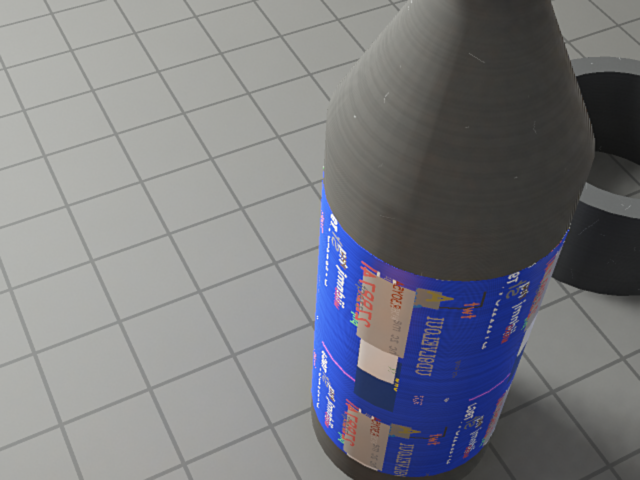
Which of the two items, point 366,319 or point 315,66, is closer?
point 366,319

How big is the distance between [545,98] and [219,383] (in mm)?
190

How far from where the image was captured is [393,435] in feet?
0.955

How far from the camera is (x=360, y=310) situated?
25.2cm

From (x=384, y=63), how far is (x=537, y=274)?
0.229 feet

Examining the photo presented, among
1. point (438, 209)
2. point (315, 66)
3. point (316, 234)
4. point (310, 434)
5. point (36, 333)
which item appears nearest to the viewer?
point (438, 209)

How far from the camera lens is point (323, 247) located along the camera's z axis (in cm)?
25.8

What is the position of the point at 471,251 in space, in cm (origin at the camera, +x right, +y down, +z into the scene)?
(3.6, 0.3, 21.9)

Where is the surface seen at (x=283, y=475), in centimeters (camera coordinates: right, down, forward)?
(-1.3, 8.4, 32.6)

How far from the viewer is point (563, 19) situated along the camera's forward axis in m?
0.504

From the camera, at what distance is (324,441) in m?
0.327

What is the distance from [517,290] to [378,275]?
0.036 meters

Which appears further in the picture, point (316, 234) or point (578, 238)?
point (316, 234)

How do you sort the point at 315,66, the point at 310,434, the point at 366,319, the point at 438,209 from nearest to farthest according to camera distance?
the point at 438,209, the point at 366,319, the point at 310,434, the point at 315,66

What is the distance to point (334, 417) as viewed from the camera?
0.306 metres

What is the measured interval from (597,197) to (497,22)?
176 millimetres

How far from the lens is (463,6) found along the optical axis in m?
0.193

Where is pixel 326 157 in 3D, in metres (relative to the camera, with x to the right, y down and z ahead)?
(0.002, -0.021, 0.236)

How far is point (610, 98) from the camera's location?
413mm

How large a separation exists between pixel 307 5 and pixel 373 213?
309 millimetres

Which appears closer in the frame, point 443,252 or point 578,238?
point 443,252

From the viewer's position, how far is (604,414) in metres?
0.346

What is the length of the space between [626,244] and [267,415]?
0.154m
